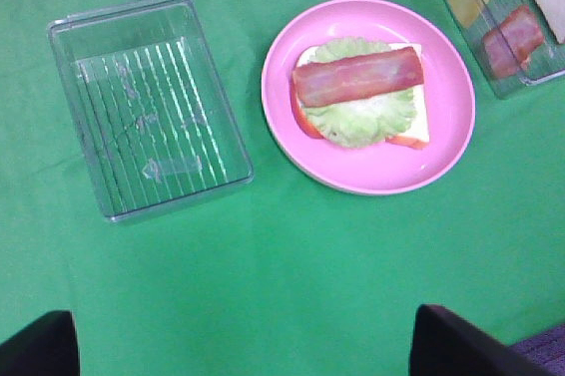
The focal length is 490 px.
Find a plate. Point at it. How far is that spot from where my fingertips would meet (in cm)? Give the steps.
Where the fingertips would meet: pixel (243, 343), depth ≈ 12.1 cm
Plate: pixel (383, 168), depth ≈ 48.5 cm
Ahead = object depth − fingertip depth = 48.5 − 12.1 = 36.4 cm
Right of the fingertips ≈ 13.8 cm
Down from the fingertips ≈ -7.7 cm
Total distance = √(ahead² + right² + down²) = √(36.4² + 13.8² + (-7.7)²) = 39.7 cm
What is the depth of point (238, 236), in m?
0.46
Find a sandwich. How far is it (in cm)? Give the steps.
Pixel: (357, 95)
Edges: (290, 92), (423, 92)
Size in pixels = 423 − 290 = 133 px
Physical size ≈ 13.2 cm
Distance from the camera = focal length × physical size / size in pixels = 490 × 13.2 / 133 = 48.6 cm
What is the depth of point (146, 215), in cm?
45.2
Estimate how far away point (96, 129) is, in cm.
46.6
